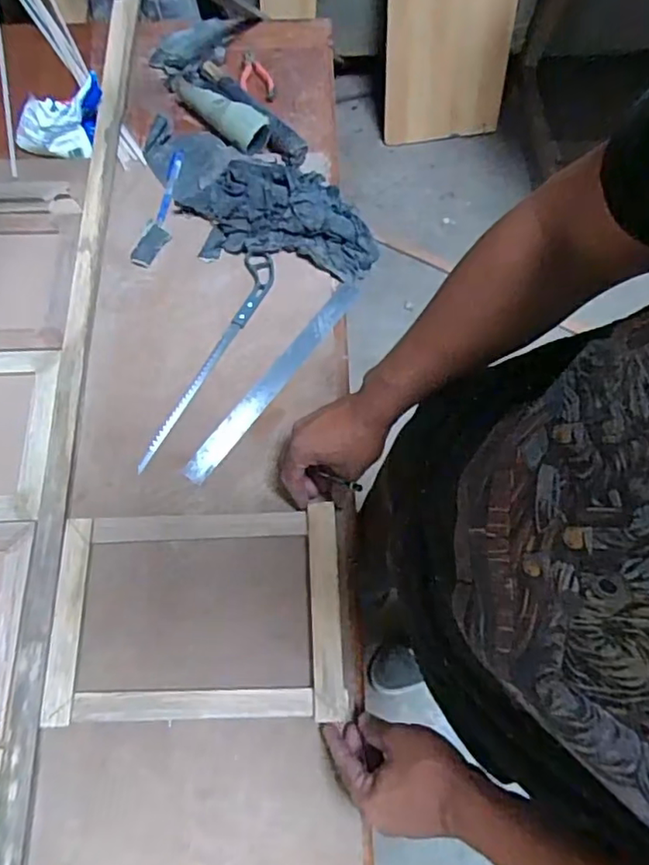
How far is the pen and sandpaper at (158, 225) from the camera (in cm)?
80.6
